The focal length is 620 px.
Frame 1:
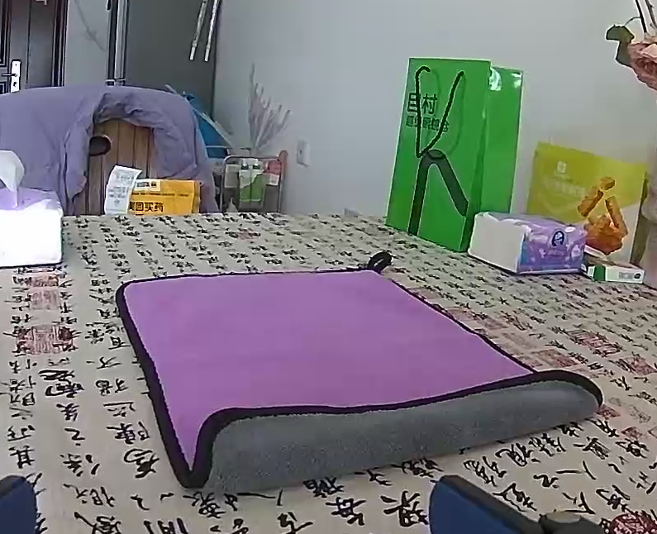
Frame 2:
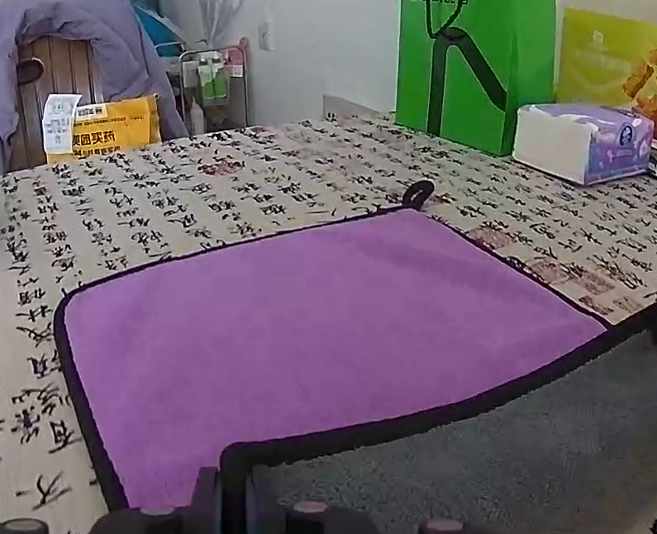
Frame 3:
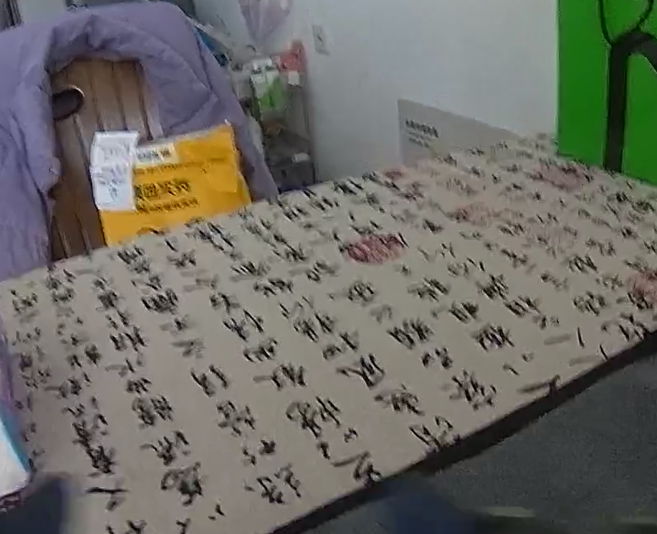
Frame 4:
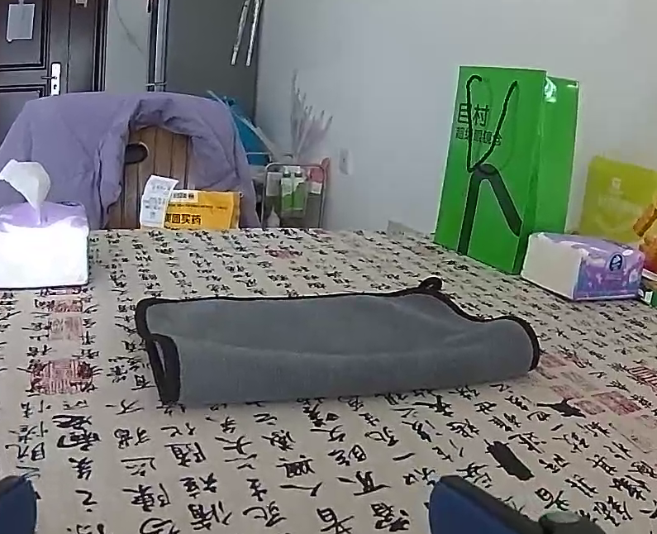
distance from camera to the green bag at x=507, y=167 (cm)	81.6
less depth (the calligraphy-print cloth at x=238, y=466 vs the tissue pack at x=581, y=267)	calligraphy-print cloth
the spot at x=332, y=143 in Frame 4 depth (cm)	236.7
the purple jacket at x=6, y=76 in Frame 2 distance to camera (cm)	88.8
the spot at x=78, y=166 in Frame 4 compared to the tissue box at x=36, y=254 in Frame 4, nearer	tissue box at x=36, y=254 in Frame 4
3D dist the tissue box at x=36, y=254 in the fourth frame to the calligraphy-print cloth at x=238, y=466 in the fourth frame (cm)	34.8
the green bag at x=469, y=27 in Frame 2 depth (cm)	65.2
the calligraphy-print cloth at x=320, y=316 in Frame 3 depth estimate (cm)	35.3
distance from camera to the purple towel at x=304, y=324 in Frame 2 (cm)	34.4
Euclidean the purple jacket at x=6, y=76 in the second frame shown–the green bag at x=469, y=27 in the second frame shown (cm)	72.2
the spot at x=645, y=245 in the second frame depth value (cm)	47.5
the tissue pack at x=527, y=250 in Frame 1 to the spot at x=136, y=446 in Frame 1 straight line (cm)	59.5
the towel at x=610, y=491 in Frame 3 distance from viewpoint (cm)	20.8
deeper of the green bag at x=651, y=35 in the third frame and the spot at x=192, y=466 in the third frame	green bag at x=651, y=35 in the third frame
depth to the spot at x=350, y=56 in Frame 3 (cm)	171.0
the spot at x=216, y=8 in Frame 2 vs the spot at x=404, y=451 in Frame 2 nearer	spot at x=404, y=451 in Frame 2
